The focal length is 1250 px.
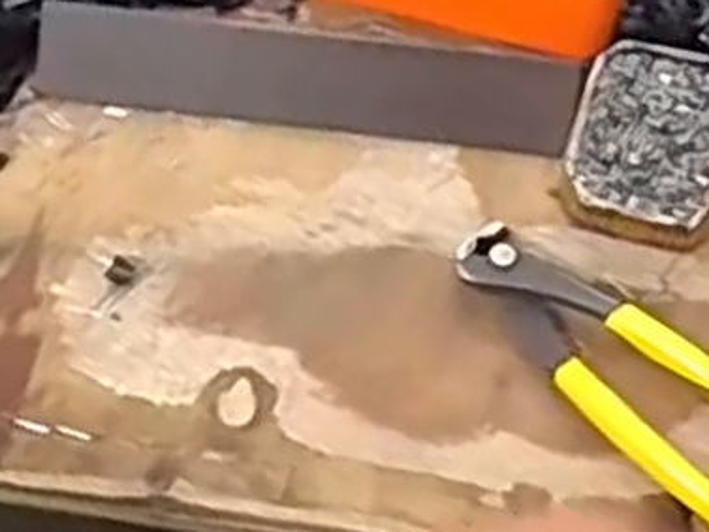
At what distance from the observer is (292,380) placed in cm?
44.8

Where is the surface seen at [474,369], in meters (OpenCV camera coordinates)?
(0.043, 0.037, 0.446)

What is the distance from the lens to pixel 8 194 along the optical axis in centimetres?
49.3

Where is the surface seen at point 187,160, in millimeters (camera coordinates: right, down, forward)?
(-66, -42, 501)

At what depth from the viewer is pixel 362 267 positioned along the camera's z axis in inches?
18.64

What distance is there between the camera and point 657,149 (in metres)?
0.482

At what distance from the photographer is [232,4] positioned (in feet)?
1.779

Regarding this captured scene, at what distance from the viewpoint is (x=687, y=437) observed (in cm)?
42.5

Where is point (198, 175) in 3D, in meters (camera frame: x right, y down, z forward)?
(-0.061, -0.036, 0.496)

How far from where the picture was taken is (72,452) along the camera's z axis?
1.425ft

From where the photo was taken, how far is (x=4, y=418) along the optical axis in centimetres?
44.1

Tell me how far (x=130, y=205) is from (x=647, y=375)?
0.674ft

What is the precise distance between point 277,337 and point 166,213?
70mm

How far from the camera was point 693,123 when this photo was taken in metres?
0.485

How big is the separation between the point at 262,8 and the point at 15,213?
5.56 inches

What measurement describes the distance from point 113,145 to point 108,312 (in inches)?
3.08
